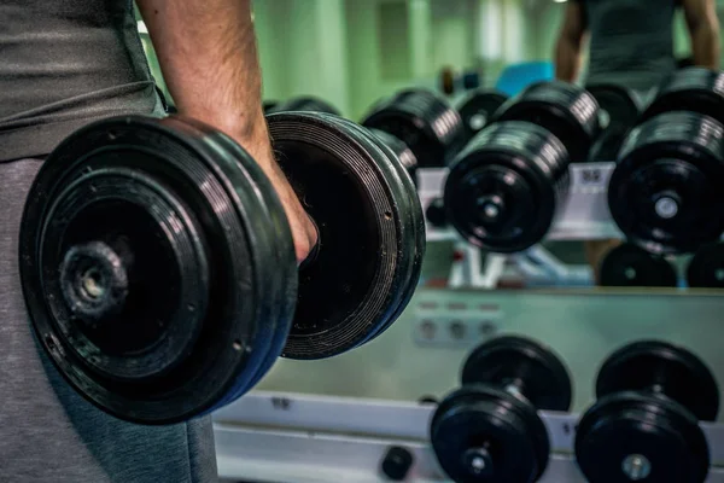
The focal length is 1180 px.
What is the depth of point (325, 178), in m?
1.040
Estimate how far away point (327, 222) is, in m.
1.043
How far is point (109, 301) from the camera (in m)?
0.921
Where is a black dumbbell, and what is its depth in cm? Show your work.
Pixel: (211, 257)
Edge pixels: (23, 290), (421, 217)
Apparent size = sqrt((421 - 23)**2 + (290 - 217)**2) = 405 px
Physical size ~ 32.0 cm
Depth = focal length * physical size / apparent size = 1180 * 32.0 / 405 = 93.2 cm
